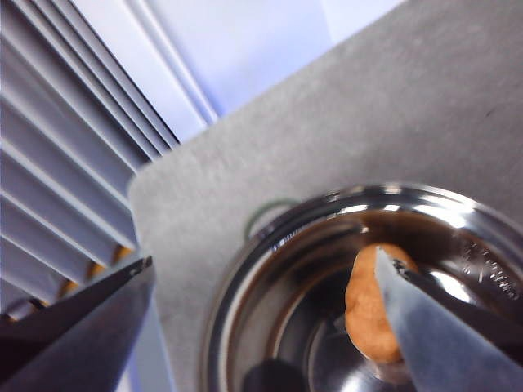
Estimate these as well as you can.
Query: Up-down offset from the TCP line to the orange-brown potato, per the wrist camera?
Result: Down by 11.4 cm
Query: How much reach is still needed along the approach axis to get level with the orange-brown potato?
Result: 10.0 cm
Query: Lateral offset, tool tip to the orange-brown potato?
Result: Right by 7.3 cm
